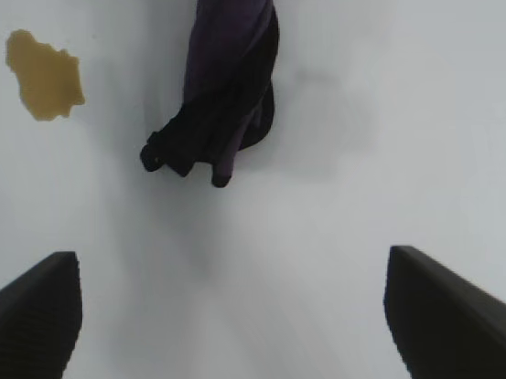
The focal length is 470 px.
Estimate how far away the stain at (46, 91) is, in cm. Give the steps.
Physical span ≈ 5.3 cm
Edges: (39, 43), (51, 120)
Apparent span = √((51 - 39)² + (120 - 43)²) = 78 px
Distance = focal length × physical span / apparent span = 470 × 5.3 / 78 = 31.9 cm
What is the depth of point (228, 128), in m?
0.253
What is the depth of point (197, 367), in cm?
31.6
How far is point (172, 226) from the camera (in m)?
0.308
